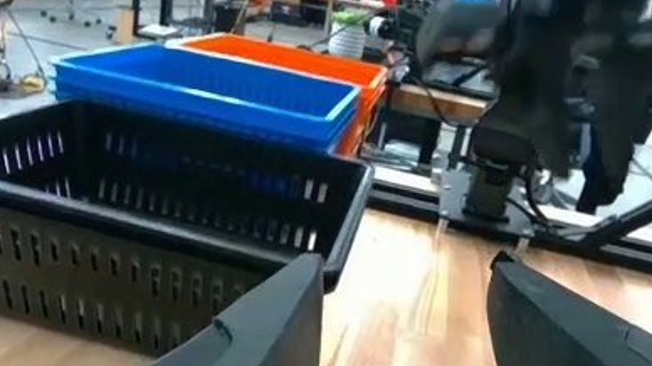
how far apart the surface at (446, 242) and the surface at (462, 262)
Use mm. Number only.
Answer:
48
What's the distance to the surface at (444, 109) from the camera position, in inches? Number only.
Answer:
66.8
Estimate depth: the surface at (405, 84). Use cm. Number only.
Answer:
176.9
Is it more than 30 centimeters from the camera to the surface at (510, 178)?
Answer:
Yes.
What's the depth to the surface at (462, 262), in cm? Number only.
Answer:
62.8
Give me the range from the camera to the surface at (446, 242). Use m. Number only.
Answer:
0.671
